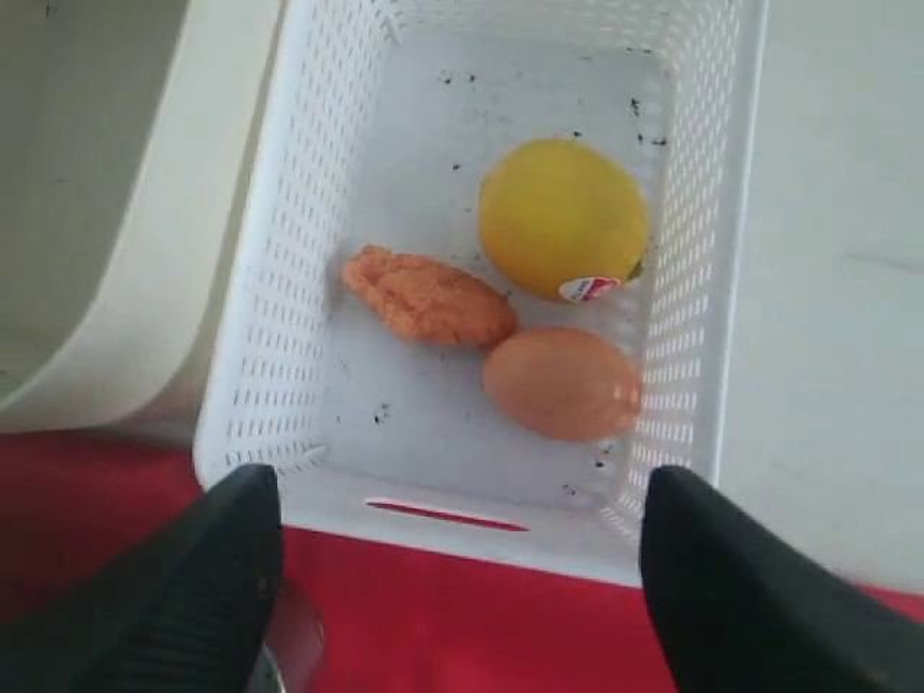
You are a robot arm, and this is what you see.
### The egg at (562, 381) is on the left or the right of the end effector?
Confirmed: right.

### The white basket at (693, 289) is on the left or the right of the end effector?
Confirmed: right.

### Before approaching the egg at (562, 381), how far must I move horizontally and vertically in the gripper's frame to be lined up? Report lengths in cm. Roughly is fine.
Shift 4cm right and 4cm down.

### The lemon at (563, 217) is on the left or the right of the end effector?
Confirmed: right.

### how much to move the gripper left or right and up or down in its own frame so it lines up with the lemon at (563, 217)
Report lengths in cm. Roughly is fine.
Shift 4cm right and 2cm up.

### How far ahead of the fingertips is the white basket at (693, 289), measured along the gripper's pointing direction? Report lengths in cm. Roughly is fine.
The white basket at (693, 289): 12cm.

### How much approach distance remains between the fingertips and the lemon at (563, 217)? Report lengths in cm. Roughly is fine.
Roughly 14cm.

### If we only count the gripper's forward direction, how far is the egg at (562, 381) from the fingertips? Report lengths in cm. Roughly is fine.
Roughly 13cm ahead of the tips.

